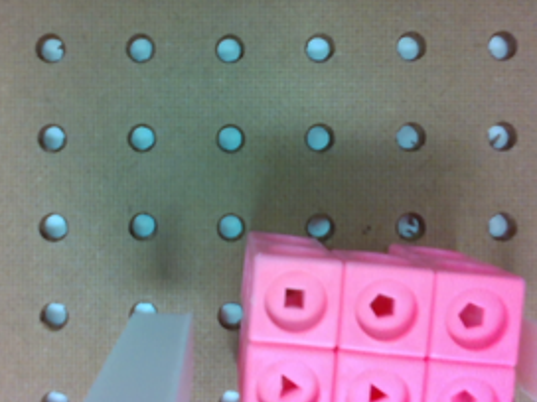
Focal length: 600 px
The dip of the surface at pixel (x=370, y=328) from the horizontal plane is 17°.
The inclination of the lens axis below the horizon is 84°.
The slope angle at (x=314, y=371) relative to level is 4°.
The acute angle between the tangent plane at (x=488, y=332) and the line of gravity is 70°.
